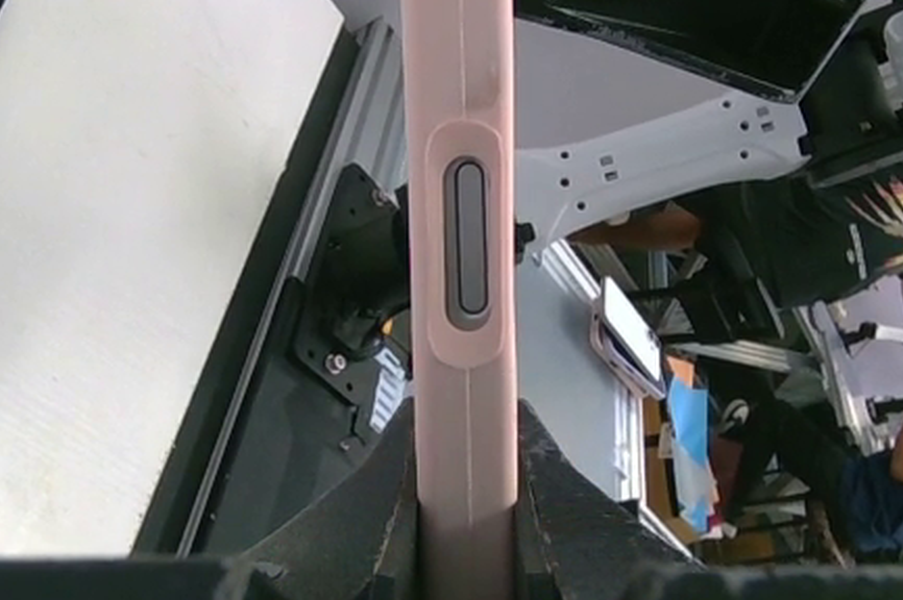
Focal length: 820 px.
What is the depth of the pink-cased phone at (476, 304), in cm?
9.2
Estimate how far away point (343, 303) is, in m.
0.578
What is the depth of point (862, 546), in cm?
302.2
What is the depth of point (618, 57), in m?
0.799
